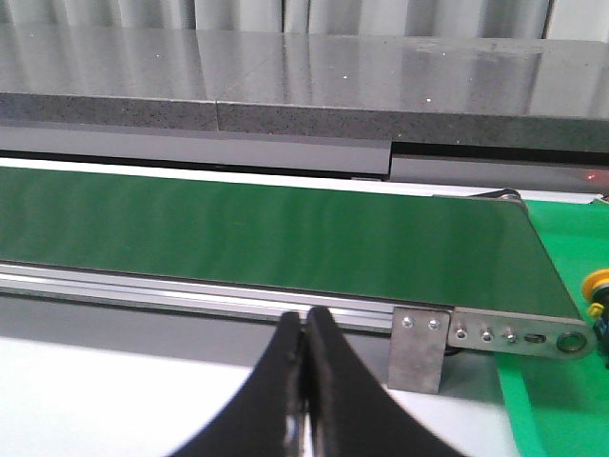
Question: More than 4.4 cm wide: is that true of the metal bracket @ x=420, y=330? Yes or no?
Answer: No

